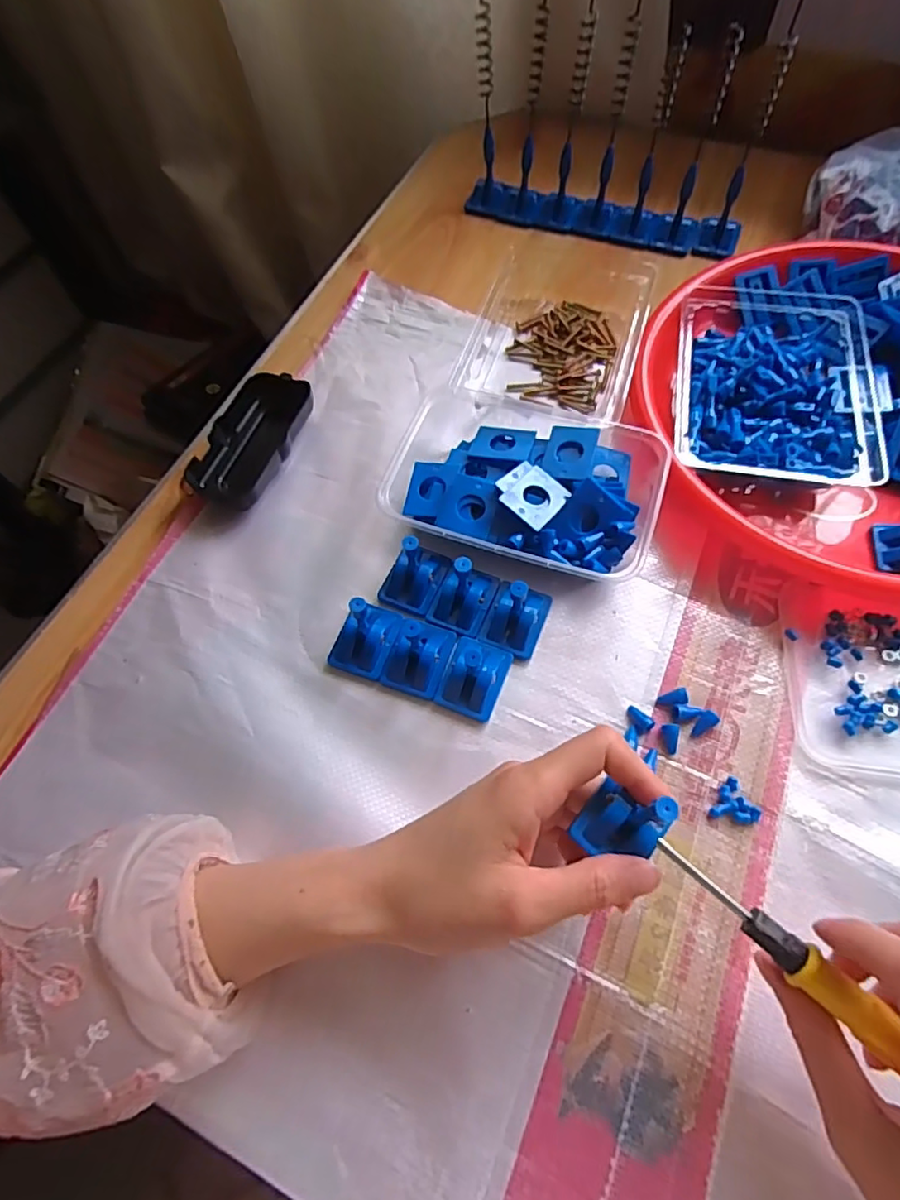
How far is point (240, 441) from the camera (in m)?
0.406
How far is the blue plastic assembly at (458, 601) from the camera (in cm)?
34.6
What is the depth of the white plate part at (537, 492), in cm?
36.6
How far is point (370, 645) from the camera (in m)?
0.325
